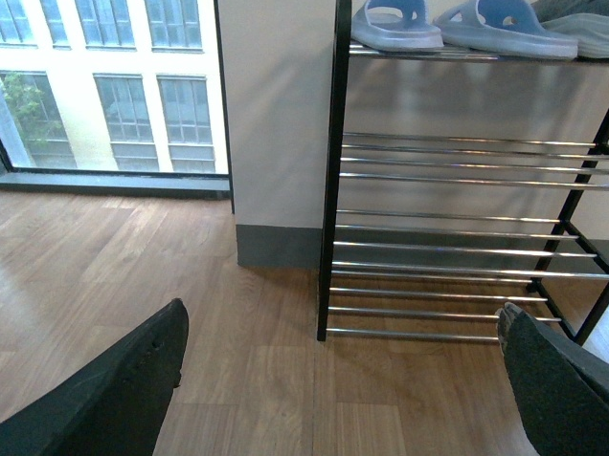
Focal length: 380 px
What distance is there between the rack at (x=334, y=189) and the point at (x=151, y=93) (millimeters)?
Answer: 958 mm
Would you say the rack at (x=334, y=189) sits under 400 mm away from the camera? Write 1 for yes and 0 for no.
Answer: 0
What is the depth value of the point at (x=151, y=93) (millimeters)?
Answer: 1262 mm
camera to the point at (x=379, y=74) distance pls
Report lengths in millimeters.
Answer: 671 mm
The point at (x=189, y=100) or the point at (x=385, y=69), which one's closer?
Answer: The point at (x=385, y=69)
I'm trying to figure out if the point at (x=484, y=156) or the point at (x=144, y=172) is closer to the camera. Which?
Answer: The point at (x=484, y=156)
